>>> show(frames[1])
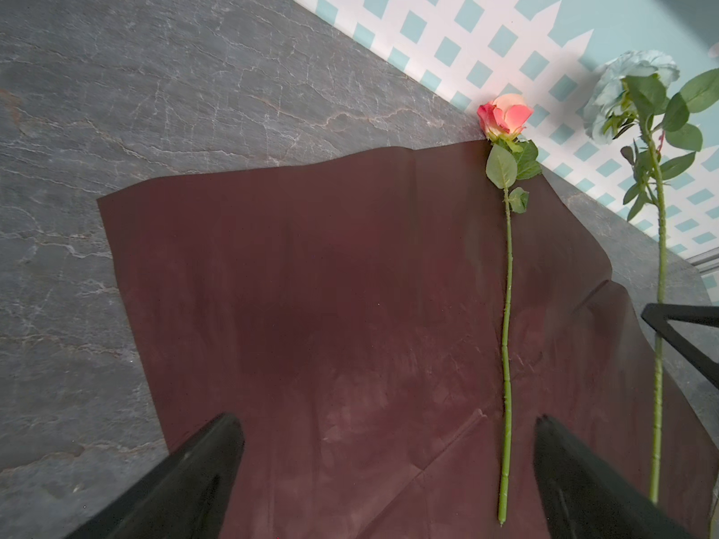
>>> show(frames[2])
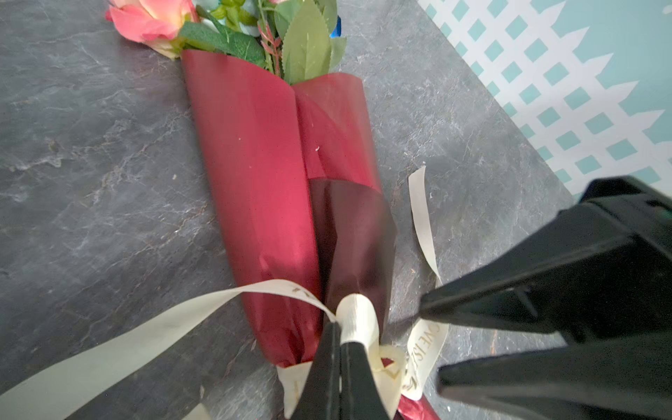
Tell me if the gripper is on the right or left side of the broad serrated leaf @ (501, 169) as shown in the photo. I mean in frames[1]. left
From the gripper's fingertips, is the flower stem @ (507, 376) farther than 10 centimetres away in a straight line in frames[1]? yes
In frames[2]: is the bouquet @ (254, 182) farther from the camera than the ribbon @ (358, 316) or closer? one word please farther
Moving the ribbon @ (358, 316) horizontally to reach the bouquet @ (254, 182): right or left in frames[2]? left
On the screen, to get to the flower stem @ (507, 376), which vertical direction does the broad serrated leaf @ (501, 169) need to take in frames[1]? down
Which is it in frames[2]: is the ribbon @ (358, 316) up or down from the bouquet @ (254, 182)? down
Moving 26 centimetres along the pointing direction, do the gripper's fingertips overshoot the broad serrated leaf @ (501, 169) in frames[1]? no
